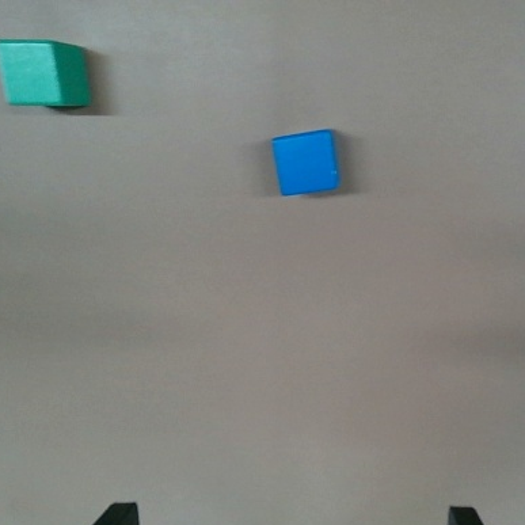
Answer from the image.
(1) Which side of the green cube at (42, 73) do I nudge, left or right, so it ends up closer to the middle of the image?
Solution: left
(2) If the wrist camera were rolled a half turn about its viewing axis before the shot, which side of the blue cube at (305, 156) would the green cube at (42, 73) appear on, right or left?
Solution: right
